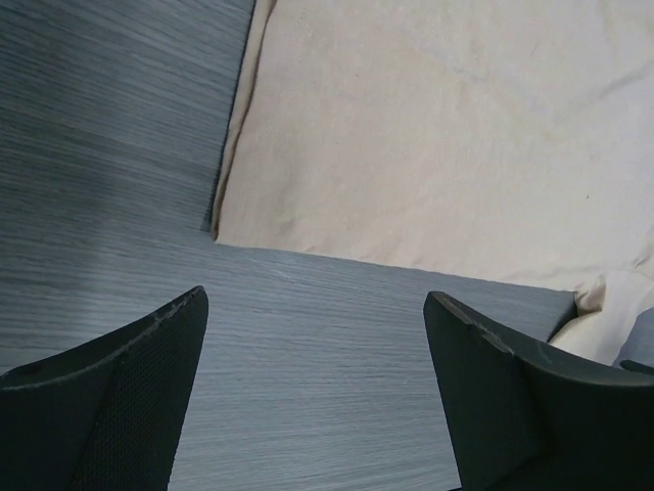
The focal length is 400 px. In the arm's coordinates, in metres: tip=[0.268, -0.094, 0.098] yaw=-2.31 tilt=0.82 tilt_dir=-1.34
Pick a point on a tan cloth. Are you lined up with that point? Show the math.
Tan cloth: pixel (457, 137)
Where the gripper would land if it went straight down: (238, 250)
Error right in the image ≈ 0.163 m
Error up in the image ≈ 0.063 m
Image right, in the arm's axes = (cos(yaw), sin(yaw)) = (cos(-2.31), sin(-2.31)) = (-0.674, -0.739)
Image up, in the arm's axes = (-sin(yaw), cos(yaw)) = (0.739, -0.674)
Move = error right · image right + error up · image up = 0.163 · (-0.674, -0.739) + 0.063 · (0.739, -0.674) = (-0.063, -0.163) m
Target = tip + move = (0.268, -0.094) + (-0.063, -0.163) = (0.205, -0.257) m
Length of the move = √((-0.063)² + (-0.163)²) = 0.175 m
Lined up (within 0.02 m)? 0.175 ≥ 0.02, so no
